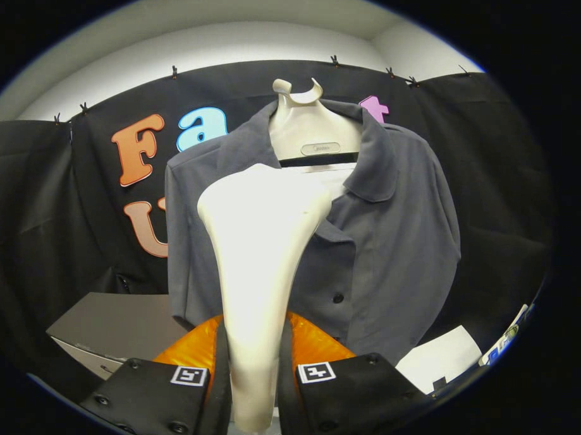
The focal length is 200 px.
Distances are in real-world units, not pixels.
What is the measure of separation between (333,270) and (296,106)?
0.288 metres

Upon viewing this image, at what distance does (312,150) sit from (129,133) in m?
1.065

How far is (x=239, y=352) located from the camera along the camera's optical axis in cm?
8.6

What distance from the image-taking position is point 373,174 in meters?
0.264

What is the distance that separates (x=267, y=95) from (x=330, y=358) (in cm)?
112.1

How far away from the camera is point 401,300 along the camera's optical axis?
0.981 feet

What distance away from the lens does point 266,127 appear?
0.828ft

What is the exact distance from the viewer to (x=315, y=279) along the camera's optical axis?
285 millimetres

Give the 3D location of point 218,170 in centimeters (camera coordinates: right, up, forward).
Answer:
(-9.8, 7.6, 26.5)

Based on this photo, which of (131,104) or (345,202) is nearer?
(345,202)

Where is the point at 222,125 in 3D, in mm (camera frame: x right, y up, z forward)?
(-310, 524, 858)

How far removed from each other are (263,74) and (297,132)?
0.928m

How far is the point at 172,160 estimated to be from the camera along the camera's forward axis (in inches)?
10.71

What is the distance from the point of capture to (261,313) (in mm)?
98

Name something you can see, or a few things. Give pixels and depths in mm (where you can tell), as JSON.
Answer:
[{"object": "white hanger stand", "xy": [308, 136]}, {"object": "grey short-sleeved shirt", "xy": [393, 246], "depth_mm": 288}, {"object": "white garment steamer", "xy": [257, 246]}]

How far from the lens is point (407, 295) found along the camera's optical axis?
0.983 ft

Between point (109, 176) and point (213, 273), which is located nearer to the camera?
point (213, 273)

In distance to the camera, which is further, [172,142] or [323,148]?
[172,142]
